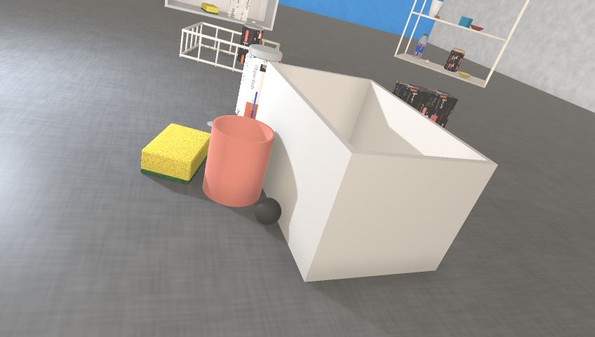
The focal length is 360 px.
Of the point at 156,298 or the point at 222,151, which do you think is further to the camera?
the point at 222,151

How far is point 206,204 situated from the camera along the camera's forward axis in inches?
19.51

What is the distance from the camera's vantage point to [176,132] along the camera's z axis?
0.57 m

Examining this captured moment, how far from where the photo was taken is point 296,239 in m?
0.44

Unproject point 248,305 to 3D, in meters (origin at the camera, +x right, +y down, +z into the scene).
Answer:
(-0.050, 0.140, 0.369)

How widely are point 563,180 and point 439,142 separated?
73.3 cm

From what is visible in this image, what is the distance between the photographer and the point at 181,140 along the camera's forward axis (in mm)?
555

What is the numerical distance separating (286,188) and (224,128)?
13.2cm

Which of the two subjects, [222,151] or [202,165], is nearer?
[222,151]

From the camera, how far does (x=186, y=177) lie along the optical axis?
1.698 ft

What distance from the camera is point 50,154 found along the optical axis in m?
0.50

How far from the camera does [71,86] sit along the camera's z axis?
2.336 feet

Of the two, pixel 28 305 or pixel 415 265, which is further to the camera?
pixel 415 265

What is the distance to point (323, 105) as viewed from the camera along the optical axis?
64.3 centimetres

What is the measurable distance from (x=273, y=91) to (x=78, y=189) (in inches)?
11.51

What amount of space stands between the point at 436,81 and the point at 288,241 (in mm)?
1696

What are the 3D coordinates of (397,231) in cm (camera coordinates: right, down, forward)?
(11.7, 7.4, 42.5)
